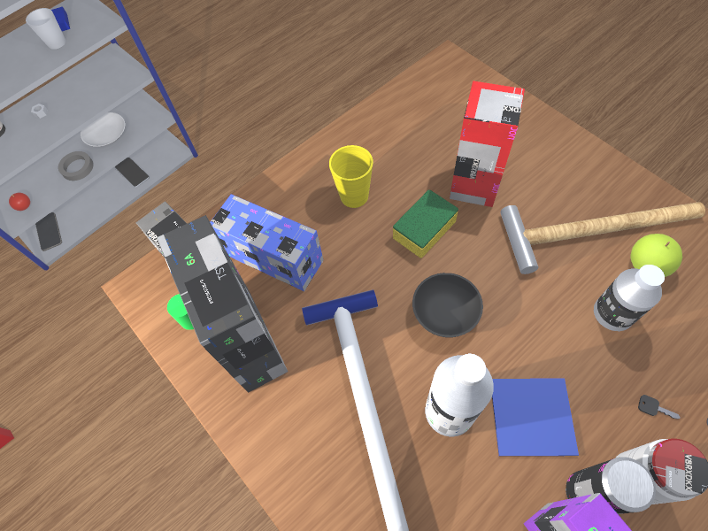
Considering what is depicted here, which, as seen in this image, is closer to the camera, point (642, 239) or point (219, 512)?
point (642, 239)

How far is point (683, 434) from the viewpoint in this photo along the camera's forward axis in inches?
26.75

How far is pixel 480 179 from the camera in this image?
802mm

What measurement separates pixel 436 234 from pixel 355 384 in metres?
0.263

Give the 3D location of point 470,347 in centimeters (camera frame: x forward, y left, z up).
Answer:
(75.0, -16.8, -11.8)

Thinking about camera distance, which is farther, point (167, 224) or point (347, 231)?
point (347, 231)

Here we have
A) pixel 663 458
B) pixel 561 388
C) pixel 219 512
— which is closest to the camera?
pixel 663 458

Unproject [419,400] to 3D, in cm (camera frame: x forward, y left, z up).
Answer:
(72.0, -9.1, -18.7)

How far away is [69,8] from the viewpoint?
1600 mm

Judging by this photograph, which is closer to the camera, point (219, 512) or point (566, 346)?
point (566, 346)

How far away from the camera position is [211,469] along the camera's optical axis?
5.036 feet

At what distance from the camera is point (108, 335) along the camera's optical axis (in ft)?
5.747

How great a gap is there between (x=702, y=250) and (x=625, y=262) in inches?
4.73

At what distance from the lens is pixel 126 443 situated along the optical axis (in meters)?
1.584

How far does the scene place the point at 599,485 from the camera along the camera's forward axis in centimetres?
54.8

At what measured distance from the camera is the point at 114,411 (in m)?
1.631

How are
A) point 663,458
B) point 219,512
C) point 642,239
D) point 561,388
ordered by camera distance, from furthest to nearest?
1. point 219,512
2. point 642,239
3. point 561,388
4. point 663,458

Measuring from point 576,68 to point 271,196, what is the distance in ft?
5.991

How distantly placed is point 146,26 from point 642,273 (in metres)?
2.544

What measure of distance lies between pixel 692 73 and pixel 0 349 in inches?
111.00

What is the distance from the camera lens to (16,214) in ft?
5.714

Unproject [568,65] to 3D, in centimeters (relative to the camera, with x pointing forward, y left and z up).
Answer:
(219.9, -90.6, 84.6)

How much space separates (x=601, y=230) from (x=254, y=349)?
0.554 m
